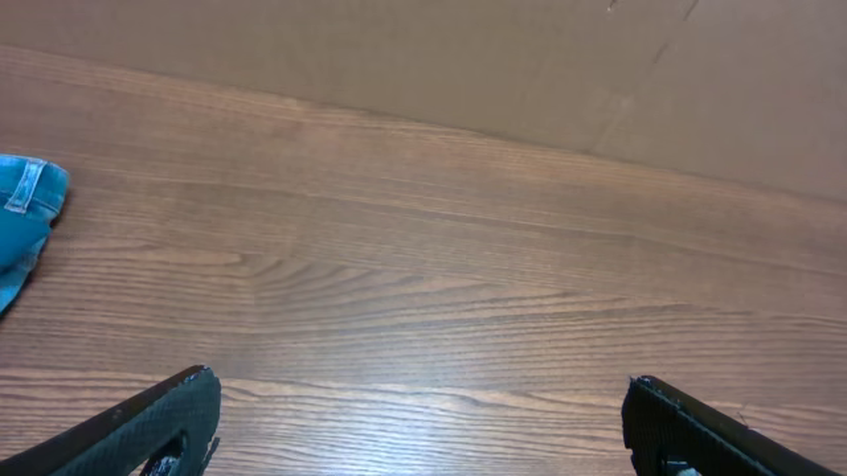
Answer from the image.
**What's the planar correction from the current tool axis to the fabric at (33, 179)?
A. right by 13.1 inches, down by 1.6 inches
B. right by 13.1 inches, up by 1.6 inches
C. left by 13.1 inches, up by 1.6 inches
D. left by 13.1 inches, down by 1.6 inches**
D

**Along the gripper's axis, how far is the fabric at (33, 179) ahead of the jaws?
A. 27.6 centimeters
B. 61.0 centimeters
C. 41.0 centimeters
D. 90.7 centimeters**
A

